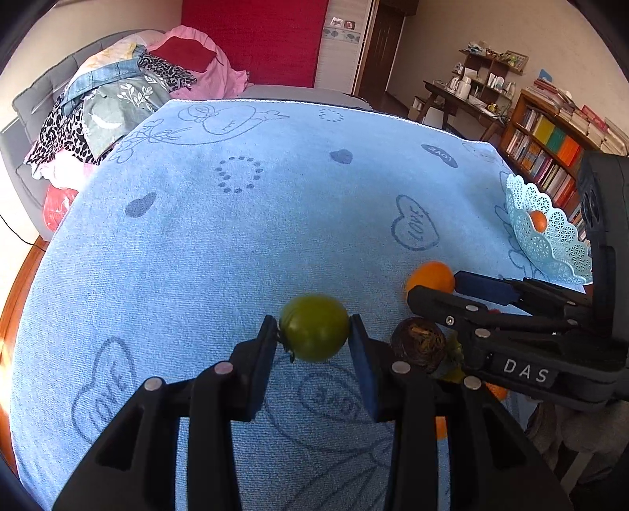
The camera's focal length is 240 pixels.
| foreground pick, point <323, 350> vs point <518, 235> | point <323, 350> |
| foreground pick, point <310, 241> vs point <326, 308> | point <326, 308> |
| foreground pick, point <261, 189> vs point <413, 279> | point <413, 279> |
